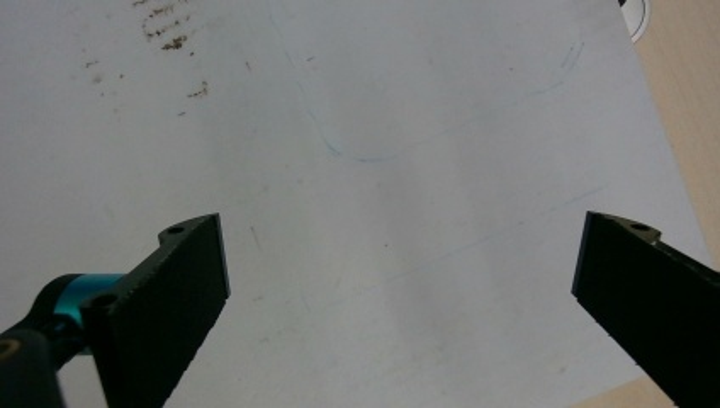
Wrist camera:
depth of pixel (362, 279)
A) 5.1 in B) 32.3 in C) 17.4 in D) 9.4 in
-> D)
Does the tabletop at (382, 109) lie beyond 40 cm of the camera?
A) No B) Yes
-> A)
